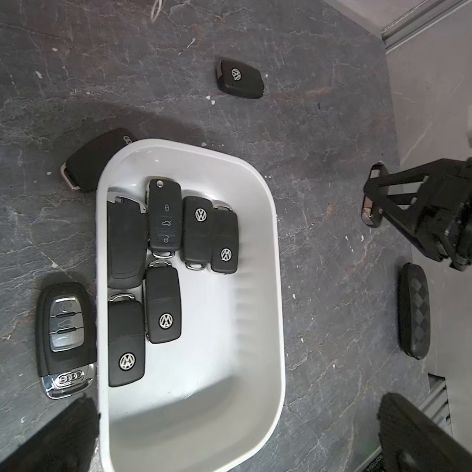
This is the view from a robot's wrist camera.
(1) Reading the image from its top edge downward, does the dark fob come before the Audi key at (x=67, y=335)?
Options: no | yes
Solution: yes
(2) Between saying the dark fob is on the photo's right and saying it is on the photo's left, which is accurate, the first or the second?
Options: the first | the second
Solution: the second
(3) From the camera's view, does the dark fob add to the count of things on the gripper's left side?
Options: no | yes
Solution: yes
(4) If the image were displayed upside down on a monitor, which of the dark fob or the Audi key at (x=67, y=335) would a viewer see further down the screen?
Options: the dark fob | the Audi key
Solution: the dark fob
